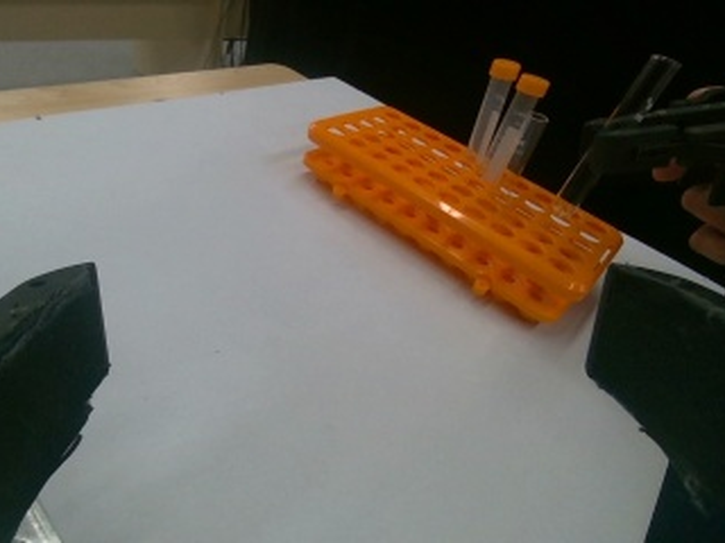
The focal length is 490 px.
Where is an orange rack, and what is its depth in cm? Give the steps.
Pixel: (533, 254)
Opposite edges: (311, 129), (592, 286)
Size in pixels = sqrt((592 - 311)^2 + (286 - 129)^2) = 322 px
Physical size ≈ 23.7 cm
Depth = focal length * physical size / size in pixels = 490 * 23.7 / 322 = 36.1 cm
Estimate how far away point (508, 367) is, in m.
0.313
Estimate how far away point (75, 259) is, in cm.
30.0
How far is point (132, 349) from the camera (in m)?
0.258
